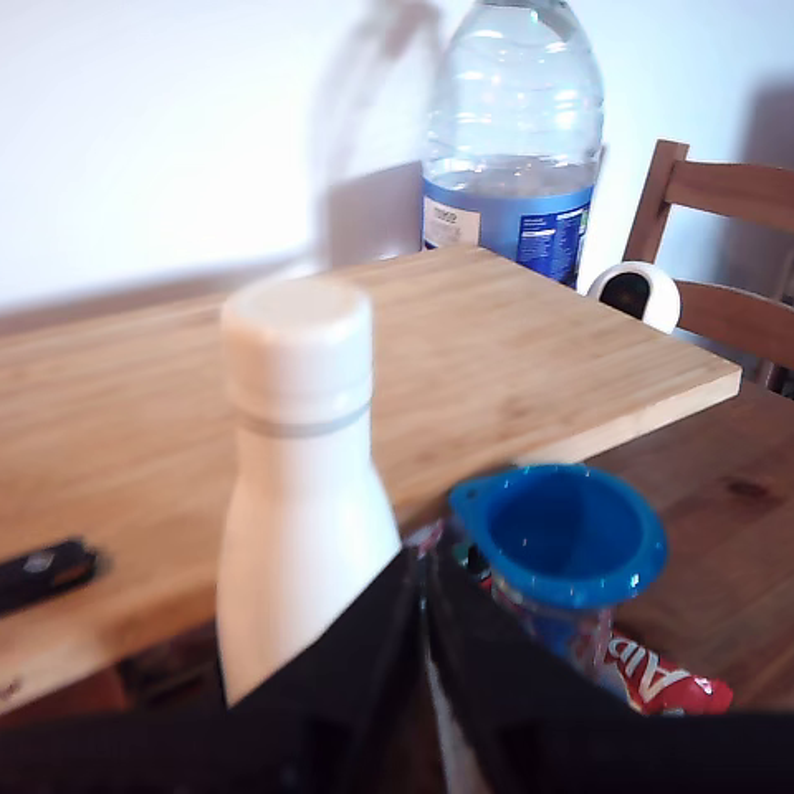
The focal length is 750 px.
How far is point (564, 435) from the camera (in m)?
0.398
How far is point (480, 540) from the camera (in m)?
0.326
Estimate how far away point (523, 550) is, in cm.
35.8
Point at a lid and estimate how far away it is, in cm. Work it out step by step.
Location: (295, 331)
Edge pixels: (224, 350), (371, 350)
Size in pixels = 371 - 224 = 147 px
Real size ≈ 4.1 cm
Depth = focal length · real size / size in pixels = 750 · 4.1 / 147 = 20.9 cm
